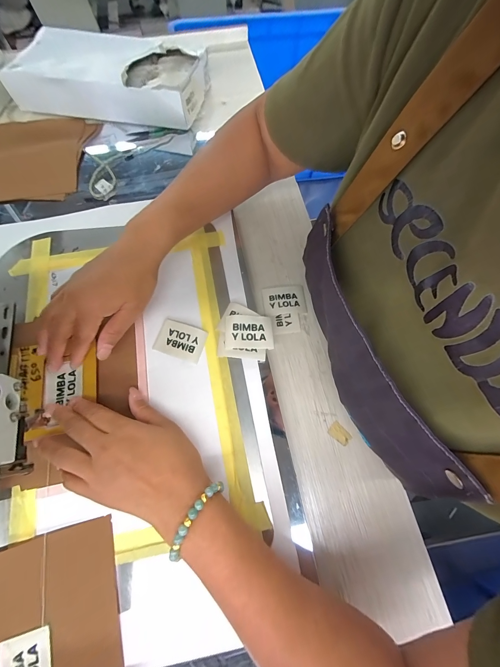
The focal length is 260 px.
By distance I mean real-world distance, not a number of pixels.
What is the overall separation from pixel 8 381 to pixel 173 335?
15.0cm

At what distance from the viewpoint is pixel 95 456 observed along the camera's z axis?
231 mm

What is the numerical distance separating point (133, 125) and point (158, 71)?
9.5 cm

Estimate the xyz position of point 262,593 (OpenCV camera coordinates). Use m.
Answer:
(0.009, 0.183, 0.186)

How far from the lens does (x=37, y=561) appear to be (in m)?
0.244

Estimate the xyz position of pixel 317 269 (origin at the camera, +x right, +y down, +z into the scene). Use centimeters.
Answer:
(6.4, -6.0, 24.8)

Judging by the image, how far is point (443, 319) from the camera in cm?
17.4

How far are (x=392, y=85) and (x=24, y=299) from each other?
17.32 inches

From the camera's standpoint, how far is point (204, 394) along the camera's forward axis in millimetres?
298

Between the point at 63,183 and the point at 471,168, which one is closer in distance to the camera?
the point at 471,168

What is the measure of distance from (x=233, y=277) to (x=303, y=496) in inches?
10.72

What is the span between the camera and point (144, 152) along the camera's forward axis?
1.409 feet

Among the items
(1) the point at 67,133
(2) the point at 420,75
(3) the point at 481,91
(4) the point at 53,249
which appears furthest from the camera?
(1) the point at 67,133

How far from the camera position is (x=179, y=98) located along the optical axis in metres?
0.398

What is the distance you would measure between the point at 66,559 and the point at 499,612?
340 mm

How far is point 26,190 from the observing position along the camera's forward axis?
0.390 m

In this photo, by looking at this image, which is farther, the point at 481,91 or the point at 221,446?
the point at 221,446

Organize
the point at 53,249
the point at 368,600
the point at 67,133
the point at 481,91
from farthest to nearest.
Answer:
the point at 67,133, the point at 53,249, the point at 368,600, the point at 481,91

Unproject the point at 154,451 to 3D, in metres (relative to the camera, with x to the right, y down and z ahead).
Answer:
(-0.086, 0.107, 0.238)

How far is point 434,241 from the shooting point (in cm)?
17.9

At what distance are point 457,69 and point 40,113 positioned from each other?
2.029ft

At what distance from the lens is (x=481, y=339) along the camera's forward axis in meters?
0.159

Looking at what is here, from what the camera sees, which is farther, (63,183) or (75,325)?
(63,183)
